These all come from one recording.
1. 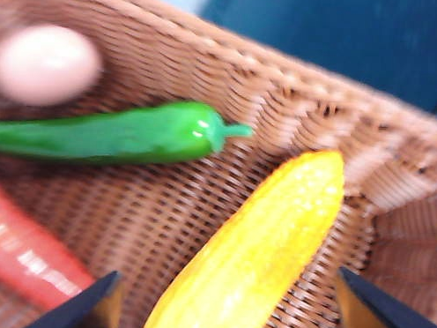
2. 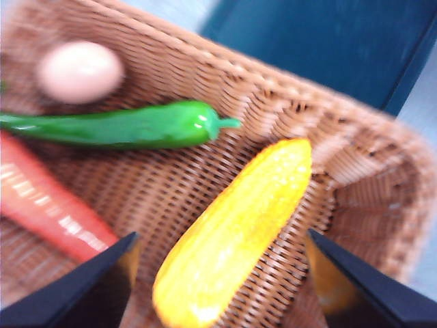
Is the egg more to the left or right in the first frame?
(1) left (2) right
1
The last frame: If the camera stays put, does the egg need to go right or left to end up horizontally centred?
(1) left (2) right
2
